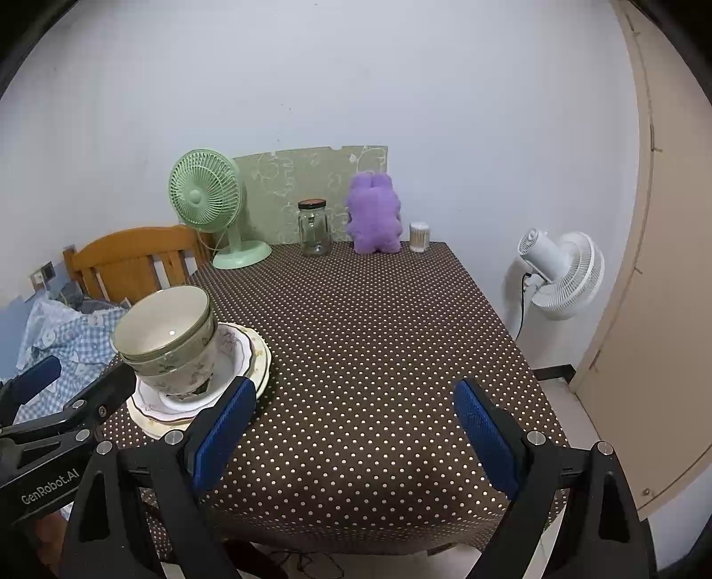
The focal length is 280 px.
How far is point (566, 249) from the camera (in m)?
0.598
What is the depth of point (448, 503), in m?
0.190
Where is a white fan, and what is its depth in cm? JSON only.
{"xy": [569, 266], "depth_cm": 57.9}
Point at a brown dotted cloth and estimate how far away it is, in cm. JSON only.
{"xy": [354, 455], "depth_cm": 24.5}
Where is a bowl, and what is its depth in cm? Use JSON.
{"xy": [159, 322], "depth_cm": 26.8}
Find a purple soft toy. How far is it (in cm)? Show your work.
Position in the image: (374, 228)
Edges: (349, 213), (399, 212)
Size in pixels = √((399 − 349)² + (213 − 212)²) = 50 px
True size ≈ 12.4 cm
Depth = focal length × true size / size in pixels = 280 × 12.4 / 50 = 69.4 cm
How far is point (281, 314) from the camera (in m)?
0.465
